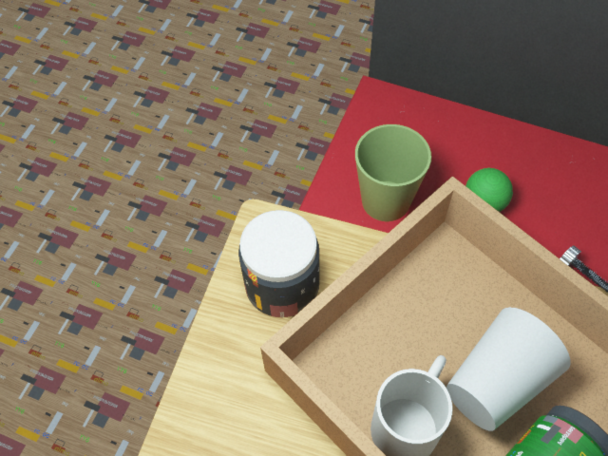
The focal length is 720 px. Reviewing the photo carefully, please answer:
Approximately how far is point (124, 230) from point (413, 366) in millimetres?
1338

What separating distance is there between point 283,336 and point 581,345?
0.339 metres

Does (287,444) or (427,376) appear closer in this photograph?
(427,376)

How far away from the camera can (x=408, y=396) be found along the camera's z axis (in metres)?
0.768

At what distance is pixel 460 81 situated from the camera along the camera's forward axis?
104.5 centimetres

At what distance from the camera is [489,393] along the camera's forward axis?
27.72 inches

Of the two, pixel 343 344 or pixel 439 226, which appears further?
pixel 439 226

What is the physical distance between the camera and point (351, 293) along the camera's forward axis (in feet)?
2.622

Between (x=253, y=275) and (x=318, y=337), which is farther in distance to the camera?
(x=318, y=337)

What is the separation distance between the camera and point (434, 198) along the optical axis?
82.3 centimetres

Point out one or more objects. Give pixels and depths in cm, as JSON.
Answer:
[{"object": "jar", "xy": [279, 263], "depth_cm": 75.0}, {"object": "cup", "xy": [393, 165], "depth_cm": 89.6}]

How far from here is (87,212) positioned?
2.010 metres

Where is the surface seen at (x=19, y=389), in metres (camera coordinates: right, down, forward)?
(-0.693, 0.394, 1.760)

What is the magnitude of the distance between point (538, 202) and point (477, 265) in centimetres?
12.5

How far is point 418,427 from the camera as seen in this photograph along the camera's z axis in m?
0.761

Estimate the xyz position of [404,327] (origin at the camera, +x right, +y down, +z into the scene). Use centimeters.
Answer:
(11.4, 11.3, 82.2)

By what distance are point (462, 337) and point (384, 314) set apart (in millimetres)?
91

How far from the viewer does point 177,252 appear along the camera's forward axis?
6.373 feet
